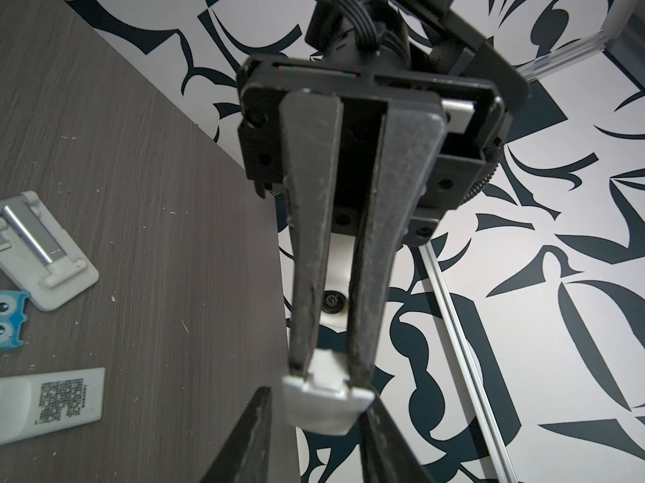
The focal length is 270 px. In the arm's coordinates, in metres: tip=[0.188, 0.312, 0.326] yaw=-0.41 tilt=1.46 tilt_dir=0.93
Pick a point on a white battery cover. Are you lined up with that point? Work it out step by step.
White battery cover: at (325, 417)
Where the gripper would land if lowered vertically: left of the picture
Error right in the picture ≈ -0.011 m, ignoring height (the point only appears right of the landing spot because of the viewpoint)
Error up in the picture ≈ -0.010 m
Picture right, in the arm's axes = (cos(yaw), sin(yaw)) = (cos(-0.41), sin(-0.41)) = (0.917, -0.399)
Picture up, in the arm's axes = (-sin(yaw), cos(yaw)) = (0.399, 0.917)
Move = error right · picture right + error up · picture up = -0.011 · (0.917, -0.399) + (-0.010) · (0.399, 0.917) = (-0.014, -0.005) m
New position = tip + move = (0.188, 0.312) + (-0.014, -0.005) = (0.174, 0.307) m
Length of the move = √((-0.014)² + (-0.005)²) = 0.015 m
Lined up (within 0.02 m)? 0.015 < 0.02, so yes
